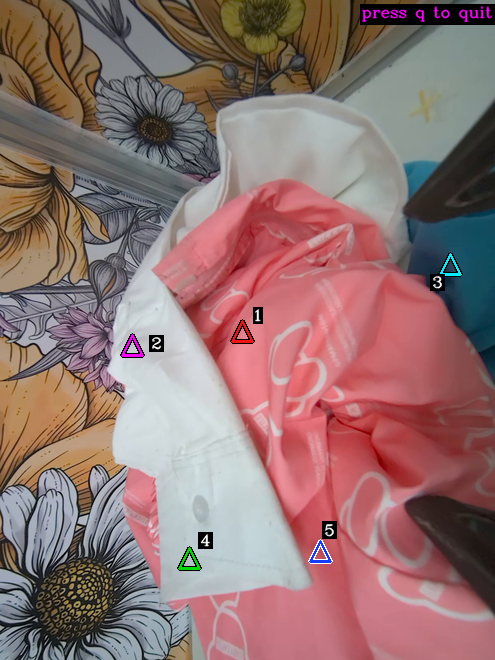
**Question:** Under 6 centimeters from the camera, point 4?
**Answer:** No

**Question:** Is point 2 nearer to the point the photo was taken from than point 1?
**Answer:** No

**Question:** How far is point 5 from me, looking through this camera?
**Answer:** 9.1 centimeters

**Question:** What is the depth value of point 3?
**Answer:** 12.3 centimeters

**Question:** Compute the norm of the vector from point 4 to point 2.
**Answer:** 11.2 centimeters

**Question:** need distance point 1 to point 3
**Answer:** 9.1 centimeters

